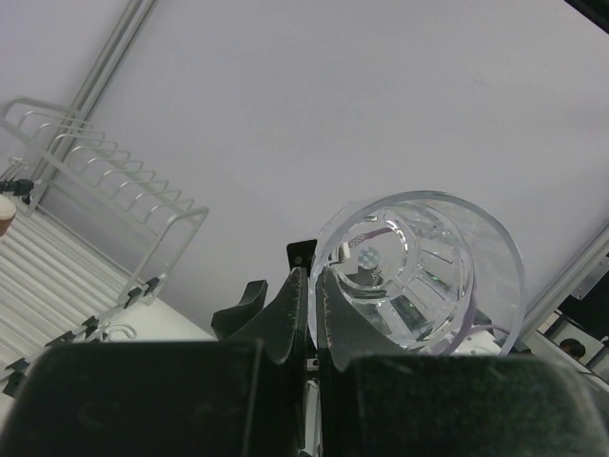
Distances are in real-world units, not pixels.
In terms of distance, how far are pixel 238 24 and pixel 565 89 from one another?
2.123ft

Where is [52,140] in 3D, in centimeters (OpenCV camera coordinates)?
(-51.4, -17.8, 73.7)

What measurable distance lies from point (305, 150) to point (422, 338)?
2.054 ft

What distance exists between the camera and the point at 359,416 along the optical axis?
0.034m

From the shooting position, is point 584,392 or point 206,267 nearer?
point 584,392

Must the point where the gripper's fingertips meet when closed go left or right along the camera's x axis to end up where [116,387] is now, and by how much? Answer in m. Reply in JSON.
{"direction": "left", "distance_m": 0.017}

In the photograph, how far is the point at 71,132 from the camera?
0.757 meters

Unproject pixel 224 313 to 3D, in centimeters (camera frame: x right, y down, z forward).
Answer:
(-6.8, 6.7, 29.5)

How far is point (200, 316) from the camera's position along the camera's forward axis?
812 millimetres

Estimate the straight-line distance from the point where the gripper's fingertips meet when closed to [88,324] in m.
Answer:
0.477

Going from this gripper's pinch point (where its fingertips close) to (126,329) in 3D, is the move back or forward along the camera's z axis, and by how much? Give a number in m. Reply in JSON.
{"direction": "forward", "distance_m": 0.393}

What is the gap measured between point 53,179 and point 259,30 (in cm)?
52.6

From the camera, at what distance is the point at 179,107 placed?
2.493ft

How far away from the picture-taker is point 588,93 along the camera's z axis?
70.6 cm

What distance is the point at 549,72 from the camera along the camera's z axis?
0.703 m

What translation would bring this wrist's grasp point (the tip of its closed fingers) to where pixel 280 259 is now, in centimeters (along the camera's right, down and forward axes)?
(-6.3, 4.6, 64.9)

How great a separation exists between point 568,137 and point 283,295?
0.824 m

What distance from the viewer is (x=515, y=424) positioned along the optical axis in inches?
1.15

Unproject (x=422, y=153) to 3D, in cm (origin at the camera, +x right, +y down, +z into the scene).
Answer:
(22.8, -15.1, 74.4)

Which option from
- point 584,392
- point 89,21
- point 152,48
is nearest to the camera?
point 584,392

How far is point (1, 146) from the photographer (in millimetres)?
640

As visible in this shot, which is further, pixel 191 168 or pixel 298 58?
pixel 191 168

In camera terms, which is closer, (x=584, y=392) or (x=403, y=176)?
(x=584, y=392)

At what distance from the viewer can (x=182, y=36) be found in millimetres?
737

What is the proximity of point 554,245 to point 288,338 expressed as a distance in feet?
2.786

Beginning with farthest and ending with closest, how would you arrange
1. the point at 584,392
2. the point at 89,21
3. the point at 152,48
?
the point at 152,48 > the point at 89,21 > the point at 584,392

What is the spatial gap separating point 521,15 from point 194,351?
87.6cm
